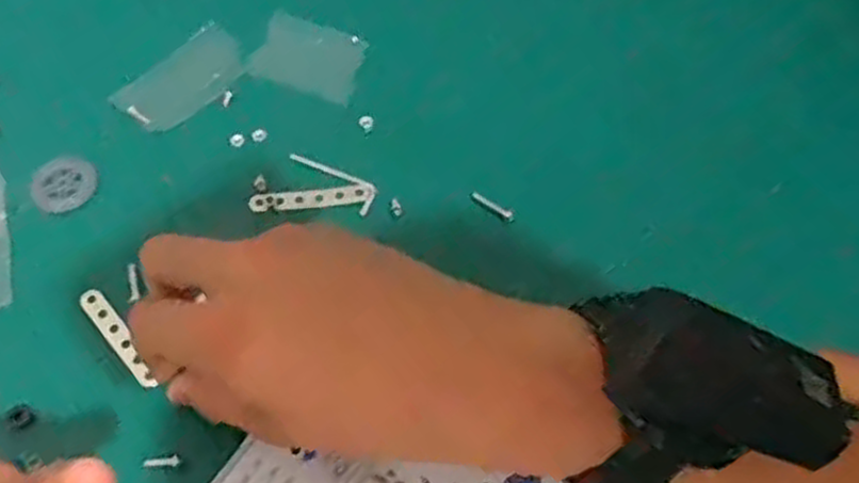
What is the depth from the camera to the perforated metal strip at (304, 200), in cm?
41.6
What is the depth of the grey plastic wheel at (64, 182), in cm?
42.8
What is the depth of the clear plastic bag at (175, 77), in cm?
46.0
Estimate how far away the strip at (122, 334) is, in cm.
38.2
